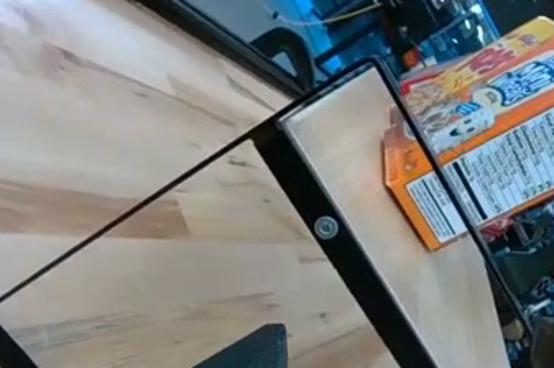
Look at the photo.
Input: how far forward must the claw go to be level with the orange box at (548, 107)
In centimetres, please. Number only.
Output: 12.0
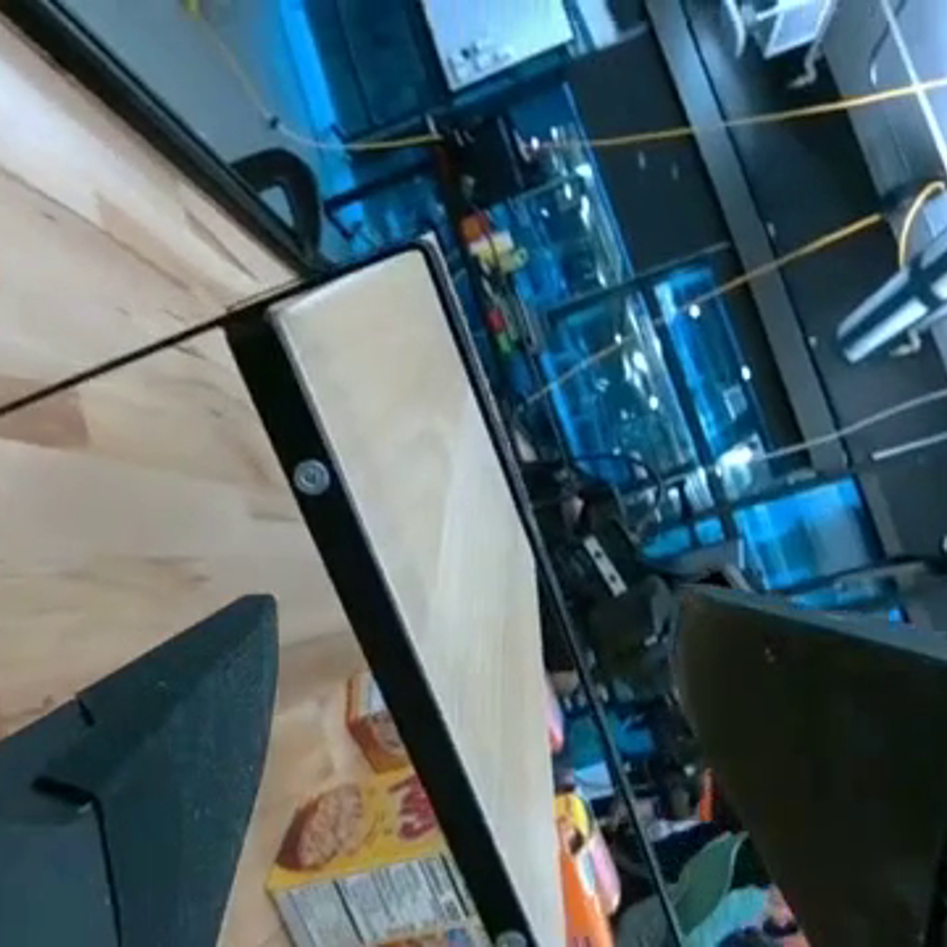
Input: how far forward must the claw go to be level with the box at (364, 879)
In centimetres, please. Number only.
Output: 18.2
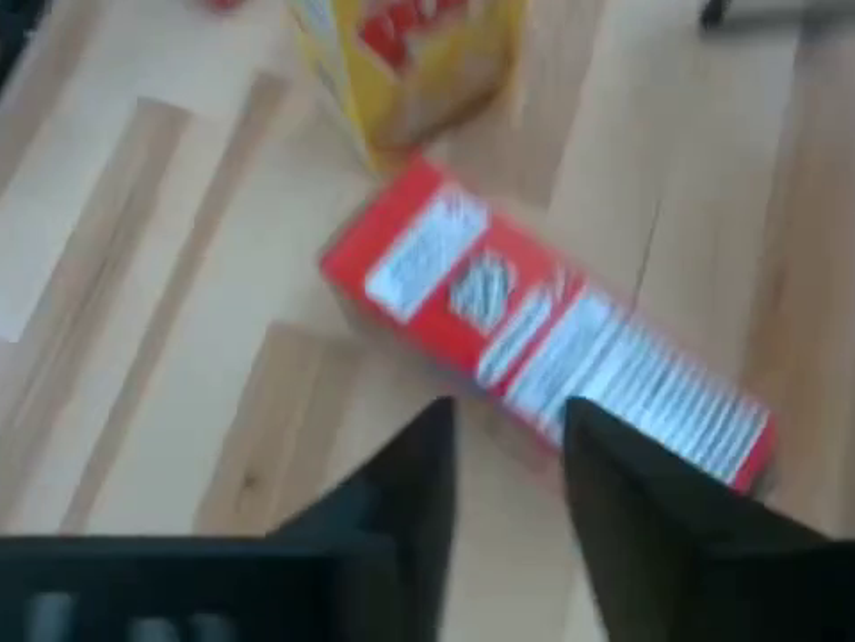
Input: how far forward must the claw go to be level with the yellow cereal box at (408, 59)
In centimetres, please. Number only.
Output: 10.4
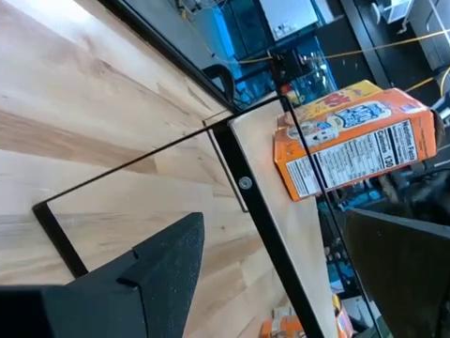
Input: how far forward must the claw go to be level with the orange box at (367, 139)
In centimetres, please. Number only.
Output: 11.9
